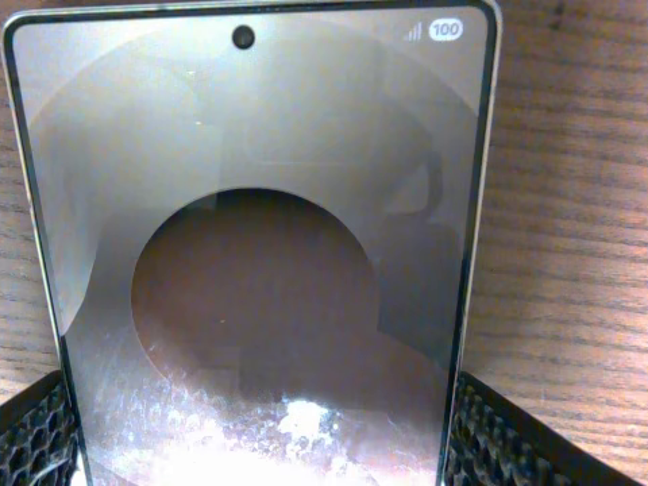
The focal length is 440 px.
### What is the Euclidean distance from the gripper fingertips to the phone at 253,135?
Approximately 57 millimeters.

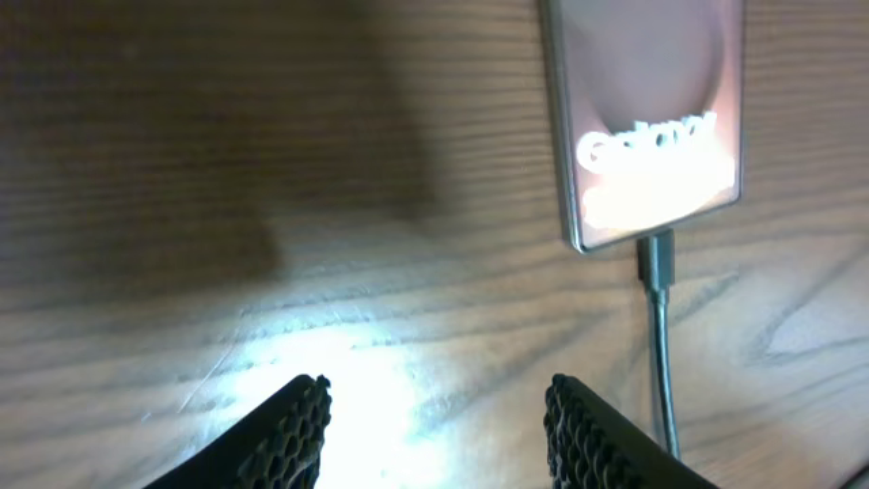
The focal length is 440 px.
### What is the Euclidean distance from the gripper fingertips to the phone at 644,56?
Approximately 127 millimeters.

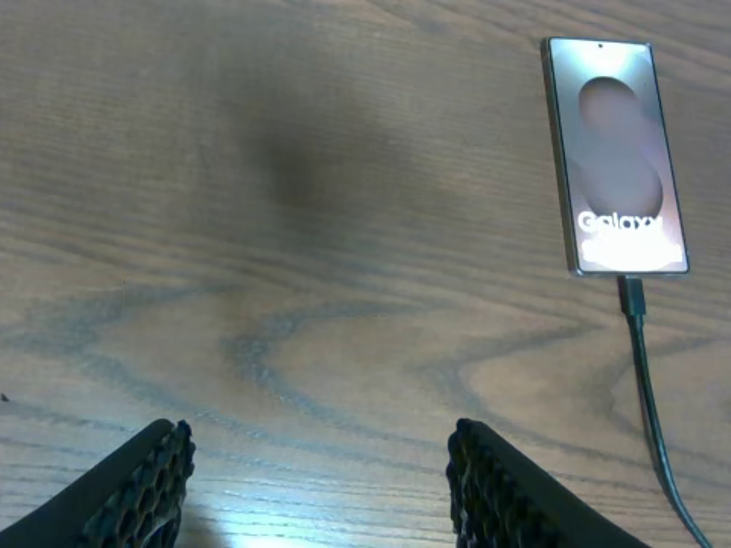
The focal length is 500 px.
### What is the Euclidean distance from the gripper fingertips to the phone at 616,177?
Approximately 298 millimeters.

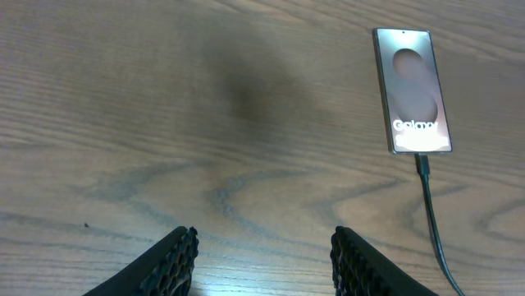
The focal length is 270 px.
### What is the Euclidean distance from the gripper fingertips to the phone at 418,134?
Approximately 280 millimeters.

